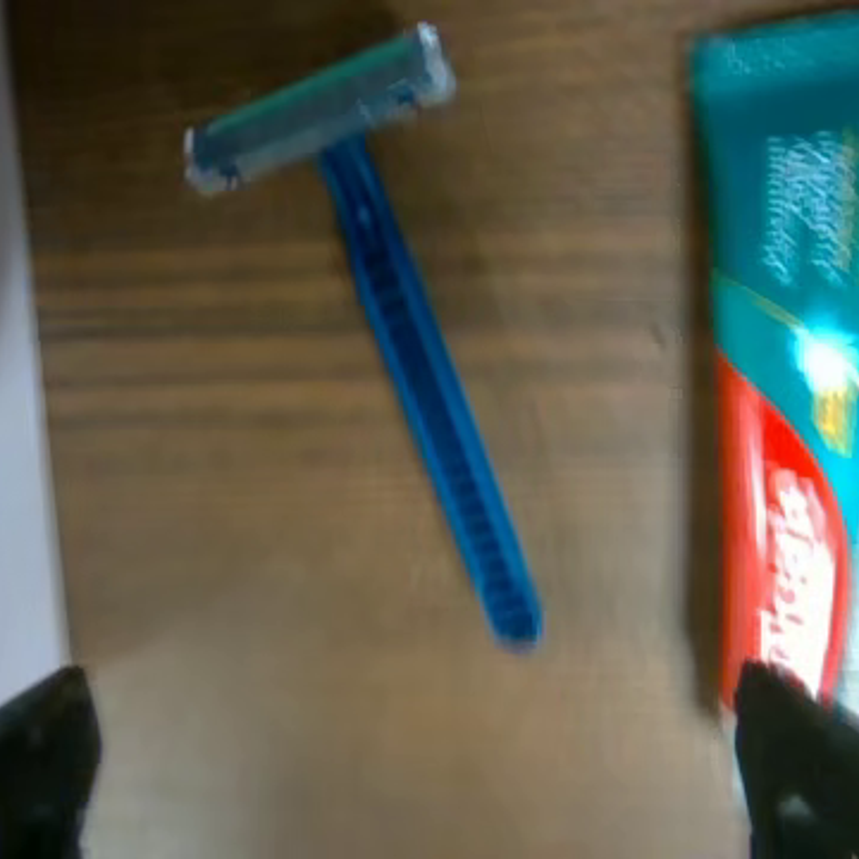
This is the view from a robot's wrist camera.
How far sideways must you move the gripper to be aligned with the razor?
Left: 1.3cm

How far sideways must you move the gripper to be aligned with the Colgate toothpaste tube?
Right: 6.4cm

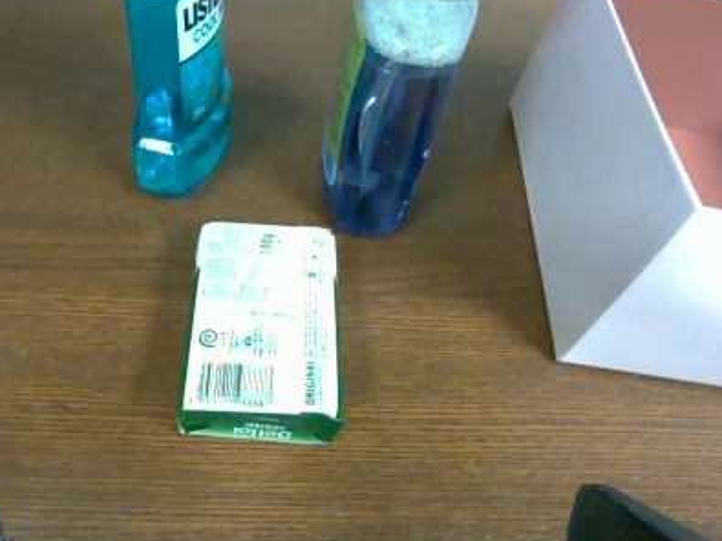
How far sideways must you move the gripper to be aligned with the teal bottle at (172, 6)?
Left: 4.5cm

